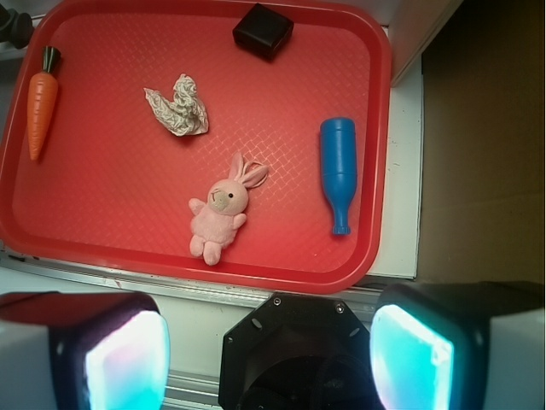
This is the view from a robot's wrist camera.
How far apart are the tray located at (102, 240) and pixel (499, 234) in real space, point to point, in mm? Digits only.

349

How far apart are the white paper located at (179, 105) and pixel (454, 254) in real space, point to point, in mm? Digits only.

277

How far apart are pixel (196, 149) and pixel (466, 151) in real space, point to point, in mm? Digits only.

249

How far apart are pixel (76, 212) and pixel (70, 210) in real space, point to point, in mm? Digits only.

7

